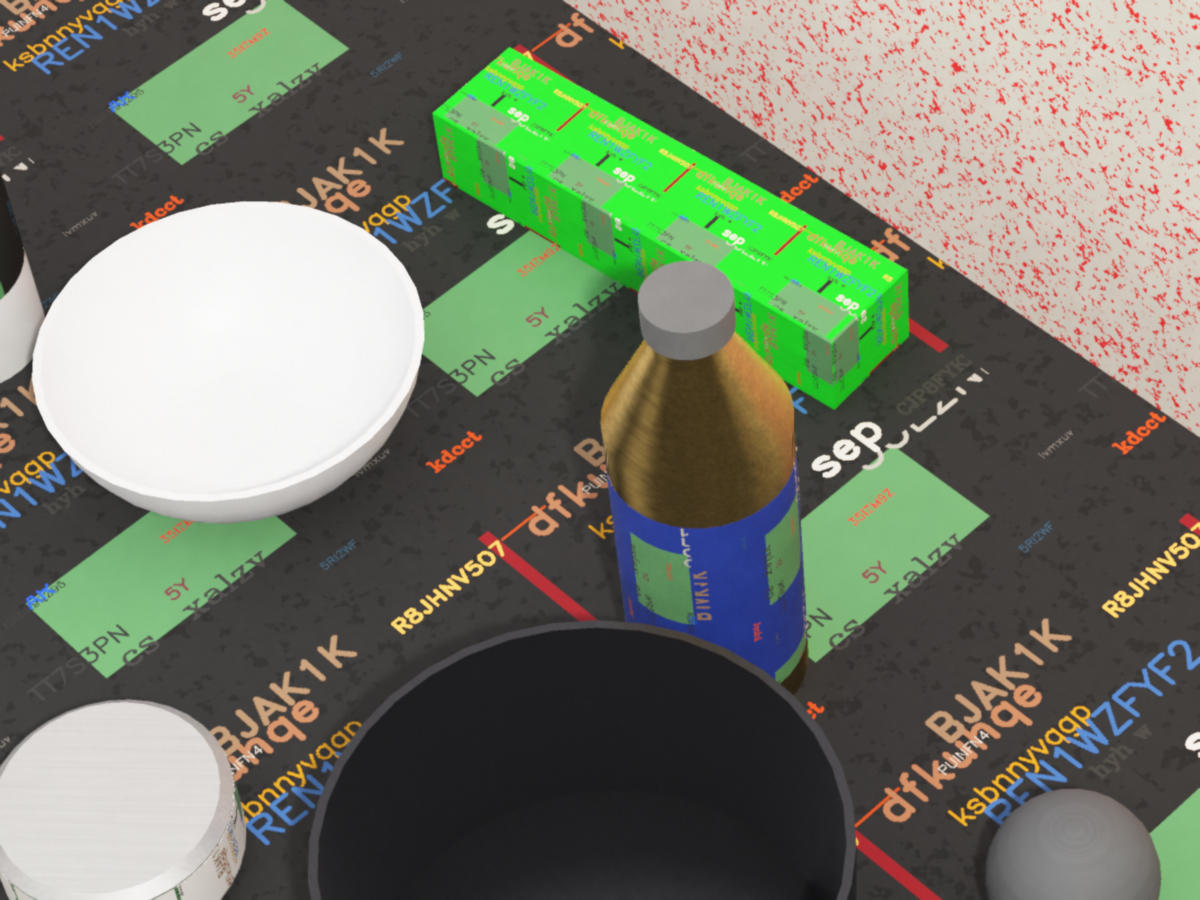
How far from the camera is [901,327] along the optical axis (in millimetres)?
1314

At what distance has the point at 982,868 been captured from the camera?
1.173m

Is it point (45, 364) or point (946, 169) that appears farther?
point (946, 169)

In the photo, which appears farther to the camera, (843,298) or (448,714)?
(843,298)

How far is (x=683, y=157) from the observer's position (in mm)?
1339

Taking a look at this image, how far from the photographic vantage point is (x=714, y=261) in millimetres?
1303

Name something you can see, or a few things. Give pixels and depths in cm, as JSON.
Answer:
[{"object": "bottle", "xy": [706, 478], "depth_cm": 111.2}, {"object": "box", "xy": [670, 214], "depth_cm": 132.0}]

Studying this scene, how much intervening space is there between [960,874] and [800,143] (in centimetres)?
53.3

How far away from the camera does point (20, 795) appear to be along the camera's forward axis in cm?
118.1

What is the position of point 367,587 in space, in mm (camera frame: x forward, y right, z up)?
(1269, -84, -50)

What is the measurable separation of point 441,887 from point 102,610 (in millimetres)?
181

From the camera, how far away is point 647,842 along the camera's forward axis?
1186 mm

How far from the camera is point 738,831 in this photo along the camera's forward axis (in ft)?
3.890

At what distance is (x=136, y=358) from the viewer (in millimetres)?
1328

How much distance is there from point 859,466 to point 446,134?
21.9 centimetres

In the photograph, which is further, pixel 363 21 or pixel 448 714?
pixel 363 21

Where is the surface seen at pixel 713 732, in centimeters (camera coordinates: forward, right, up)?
(115.7, 3.8, -9.3)

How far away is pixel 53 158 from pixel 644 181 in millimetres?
256
